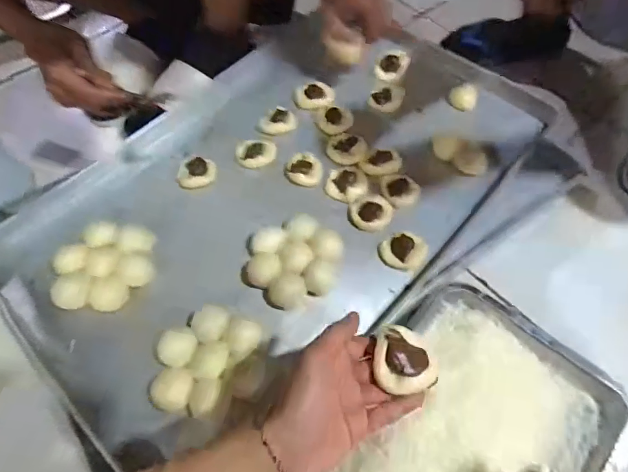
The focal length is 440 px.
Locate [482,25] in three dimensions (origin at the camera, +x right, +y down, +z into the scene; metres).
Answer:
(0.315, -0.393, 0.801)

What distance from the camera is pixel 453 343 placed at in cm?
53.2

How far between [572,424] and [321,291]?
1.059 feet

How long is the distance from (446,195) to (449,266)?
10.0cm

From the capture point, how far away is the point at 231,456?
31.0cm

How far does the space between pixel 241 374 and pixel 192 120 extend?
0.38 m

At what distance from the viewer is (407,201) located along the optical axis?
0.58 metres

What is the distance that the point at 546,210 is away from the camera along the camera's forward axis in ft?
2.13

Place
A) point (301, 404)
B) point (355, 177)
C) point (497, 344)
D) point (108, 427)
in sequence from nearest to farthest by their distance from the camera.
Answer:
point (301, 404)
point (108, 427)
point (497, 344)
point (355, 177)

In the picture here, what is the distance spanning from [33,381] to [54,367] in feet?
0.61

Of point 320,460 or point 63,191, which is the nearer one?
point 320,460

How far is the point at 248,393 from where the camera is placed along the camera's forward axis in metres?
0.49

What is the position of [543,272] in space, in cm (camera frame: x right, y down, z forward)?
(33.9, 5.3, 64.2)

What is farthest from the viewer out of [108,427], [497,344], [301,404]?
[497,344]

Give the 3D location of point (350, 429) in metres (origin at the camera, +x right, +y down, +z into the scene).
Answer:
(0.029, 0.152, 0.355)

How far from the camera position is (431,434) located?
47.2cm

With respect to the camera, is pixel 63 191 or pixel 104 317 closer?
pixel 104 317

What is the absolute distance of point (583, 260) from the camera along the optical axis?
636 millimetres

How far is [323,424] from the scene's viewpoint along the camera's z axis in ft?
1.08

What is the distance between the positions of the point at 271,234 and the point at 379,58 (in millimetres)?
370

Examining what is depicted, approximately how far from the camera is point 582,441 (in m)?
0.49

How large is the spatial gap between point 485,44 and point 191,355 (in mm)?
740
